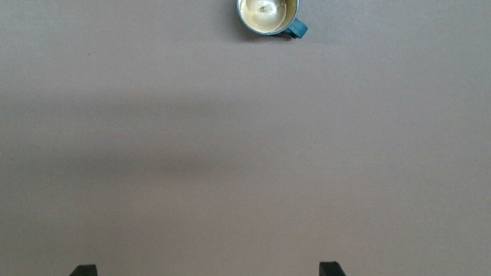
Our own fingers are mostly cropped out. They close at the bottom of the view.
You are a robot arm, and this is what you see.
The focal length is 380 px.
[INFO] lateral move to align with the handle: Right: 10.1 centimeters.
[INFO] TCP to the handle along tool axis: 38.7 centimeters.
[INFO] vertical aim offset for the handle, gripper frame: Up: 16.2 centimeters.
